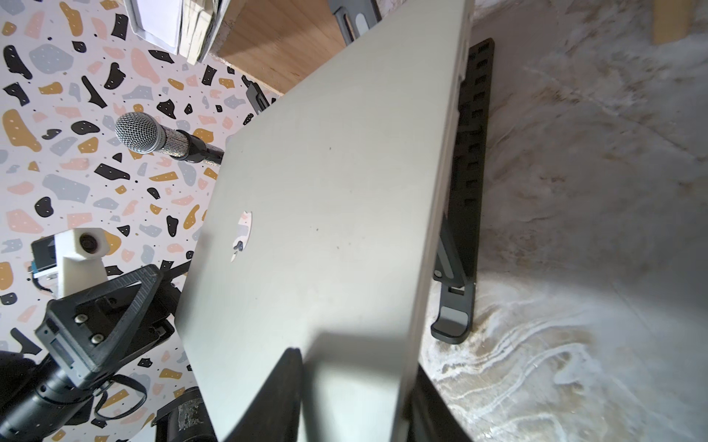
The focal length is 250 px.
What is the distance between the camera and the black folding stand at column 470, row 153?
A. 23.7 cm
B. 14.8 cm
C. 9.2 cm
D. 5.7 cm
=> A.
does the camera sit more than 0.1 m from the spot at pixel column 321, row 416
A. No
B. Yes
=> A.
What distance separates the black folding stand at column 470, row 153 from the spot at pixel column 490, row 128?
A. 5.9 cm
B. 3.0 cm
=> B.
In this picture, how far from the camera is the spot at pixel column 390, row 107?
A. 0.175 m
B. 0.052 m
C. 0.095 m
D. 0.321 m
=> C.
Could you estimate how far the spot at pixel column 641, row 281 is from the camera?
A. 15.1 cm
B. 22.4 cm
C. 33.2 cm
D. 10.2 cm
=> A.
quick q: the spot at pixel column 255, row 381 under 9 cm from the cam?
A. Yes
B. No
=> B.
